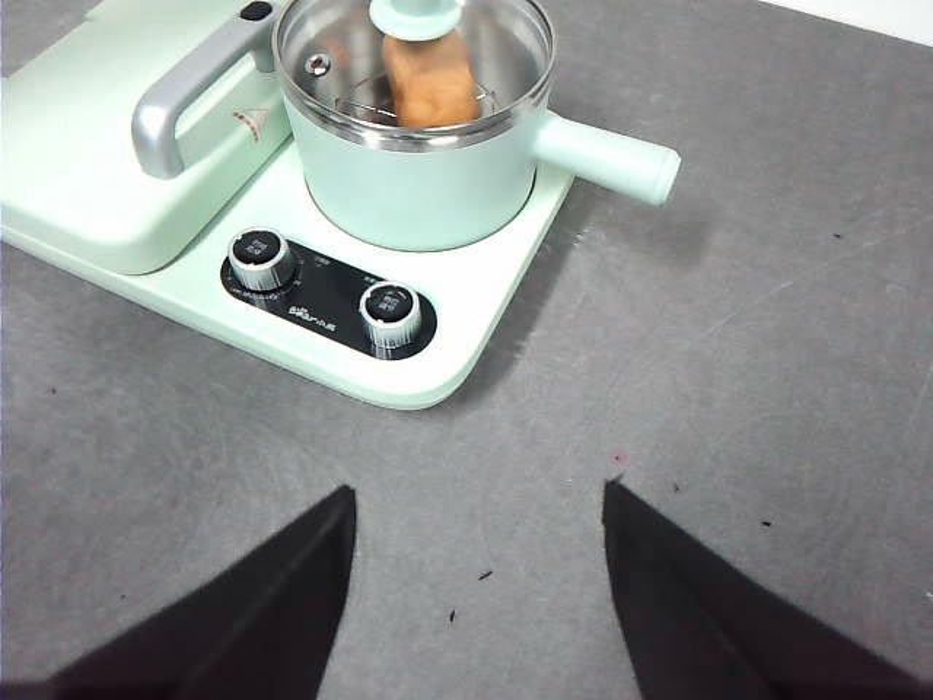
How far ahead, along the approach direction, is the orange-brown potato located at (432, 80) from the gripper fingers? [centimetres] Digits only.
28.8
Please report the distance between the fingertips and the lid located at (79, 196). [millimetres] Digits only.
354
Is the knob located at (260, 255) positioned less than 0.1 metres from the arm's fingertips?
No
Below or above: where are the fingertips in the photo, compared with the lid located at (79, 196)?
Below
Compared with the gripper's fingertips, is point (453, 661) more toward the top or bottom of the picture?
Bottom
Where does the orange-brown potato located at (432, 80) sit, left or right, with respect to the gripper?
left
